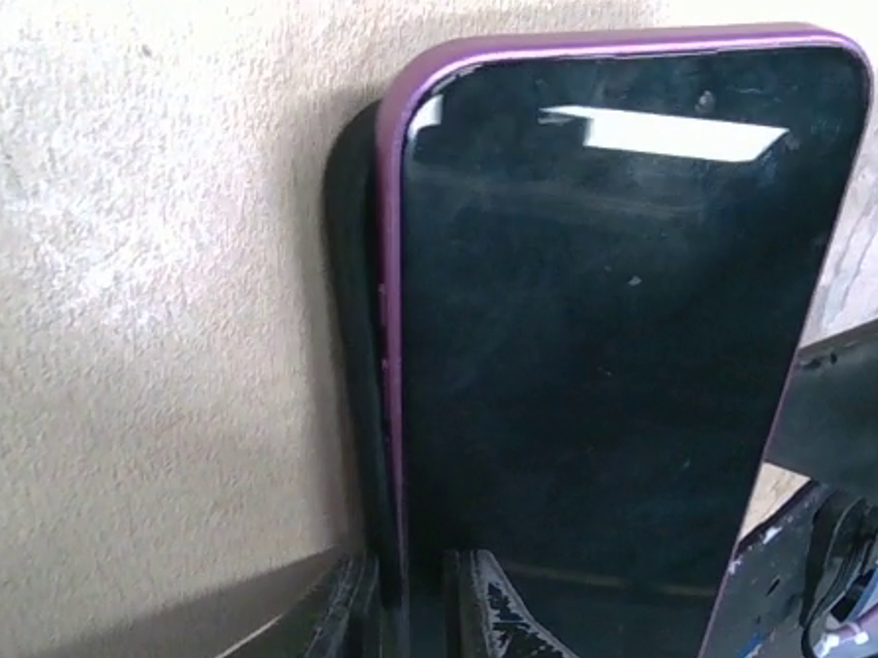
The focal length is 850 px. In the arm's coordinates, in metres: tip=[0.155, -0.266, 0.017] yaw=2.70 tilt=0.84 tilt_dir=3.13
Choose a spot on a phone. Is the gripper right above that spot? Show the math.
Phone: at (613, 166)
Where the gripper would land: (417, 568)
Offset right in the image: about 0.017 m
Offset up in the image: about 0.070 m
Image right, in the arm's axes = (cos(yaw), sin(yaw)) = (cos(2.70), sin(2.70)) = (-0.904, 0.427)
Image up, in the arm's axes = (-sin(yaw), cos(yaw)) = (-0.427, -0.904)
Move = offset right * image right + offset up * image up = 0.017 * (-0.904, 0.427) + 0.070 * (-0.427, -0.904) = (-0.045, -0.056) m
New position = tip + move = (0.155, -0.266) + (-0.045, -0.056) = (0.110, -0.322) m
Length of the move = sqrt((-0.045)^2 + (-0.056)^2) = 0.072 m
Lined up (within 0.02 m)? 0.072 >= 0.02, so no
